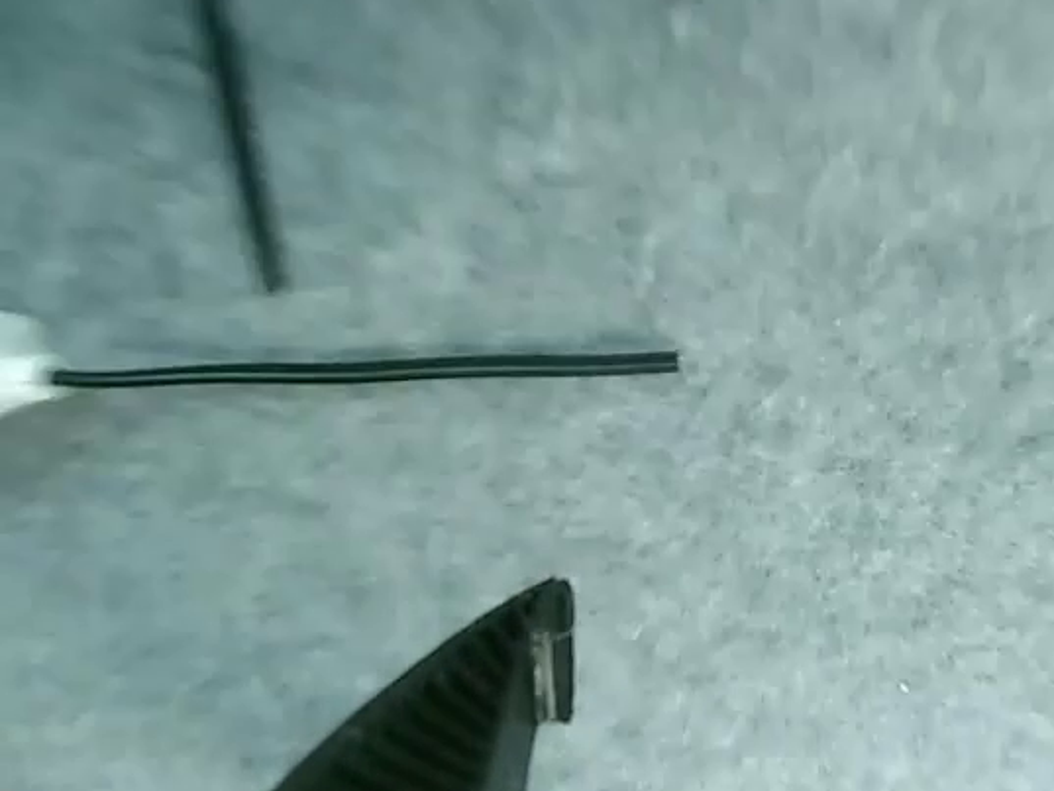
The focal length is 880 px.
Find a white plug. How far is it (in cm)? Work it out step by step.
Pixel: (28, 364)
Edges: (32, 320), (32, 403)
Apparent size = 403 - 320 = 83 px
True size ~ 1.8 cm
Depth = focal length * true size / apparent size = 880 * 1.8 / 83 = 19.1 cm
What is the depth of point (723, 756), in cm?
23.7
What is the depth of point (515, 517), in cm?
20.9
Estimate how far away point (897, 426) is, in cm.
20.2
